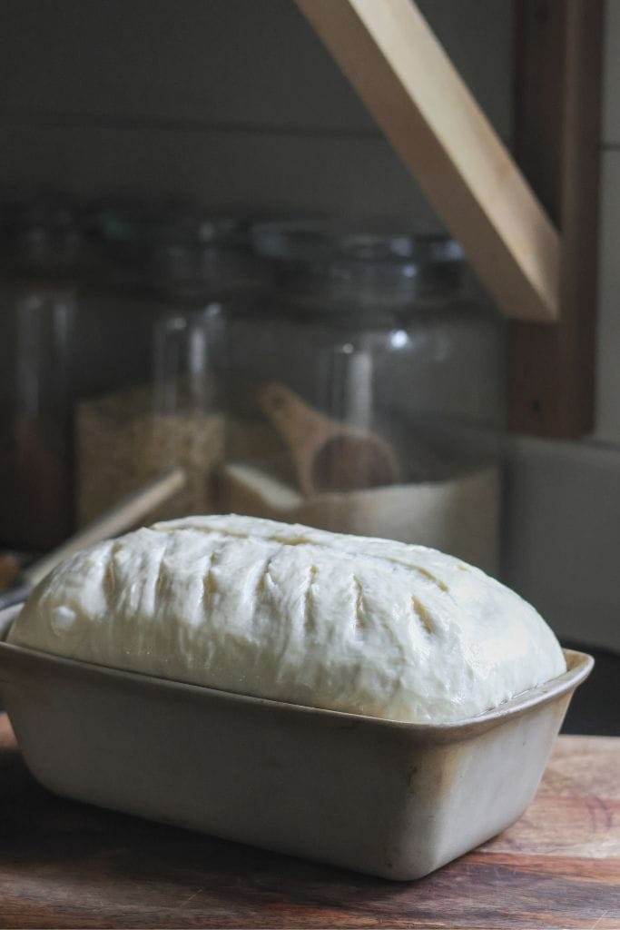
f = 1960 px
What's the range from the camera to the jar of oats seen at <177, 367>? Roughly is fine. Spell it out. one hundred twenty-nine centimetres
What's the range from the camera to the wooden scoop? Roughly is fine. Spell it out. one hundred twenty centimetres
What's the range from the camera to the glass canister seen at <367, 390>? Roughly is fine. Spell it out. one hundred twenty-two centimetres
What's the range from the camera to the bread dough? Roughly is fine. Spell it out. seventy-eight centimetres
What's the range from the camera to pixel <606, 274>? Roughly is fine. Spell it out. one hundred twenty centimetres
